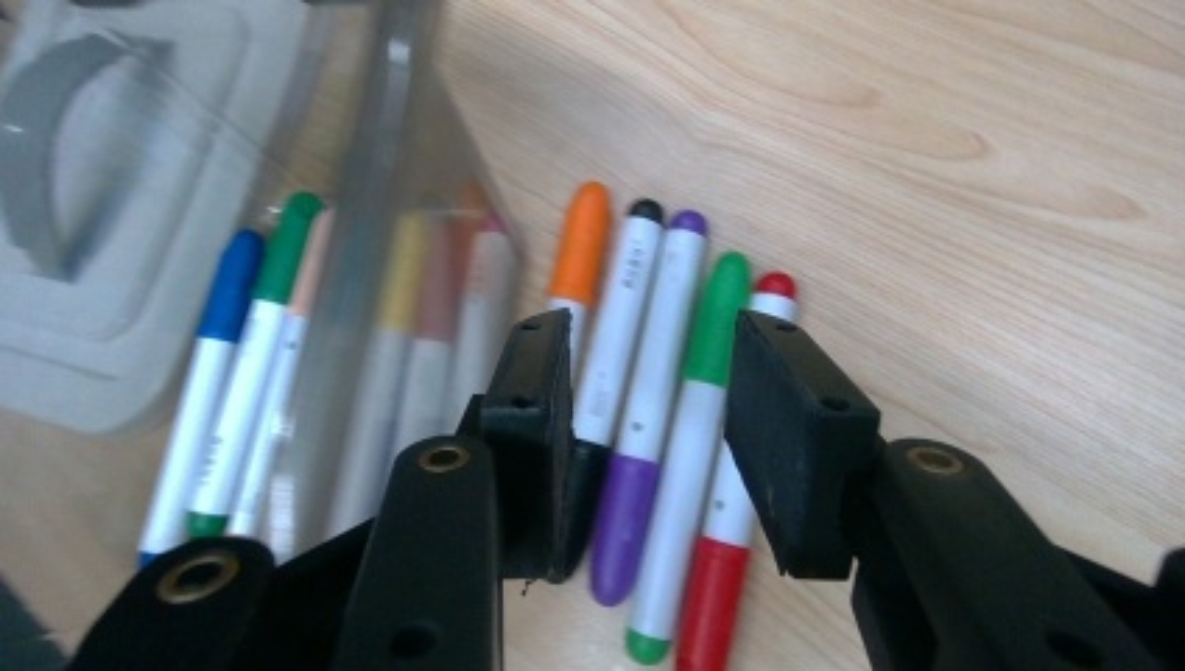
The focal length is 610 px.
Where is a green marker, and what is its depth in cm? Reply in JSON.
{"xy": [697, 423], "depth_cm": 19.9}
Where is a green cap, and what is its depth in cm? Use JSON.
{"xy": [725, 292], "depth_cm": 20.5}
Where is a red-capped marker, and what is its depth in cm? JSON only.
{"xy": [722, 546], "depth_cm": 18.8}
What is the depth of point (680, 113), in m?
0.241
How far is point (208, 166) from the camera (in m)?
0.272
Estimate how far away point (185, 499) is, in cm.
23.0
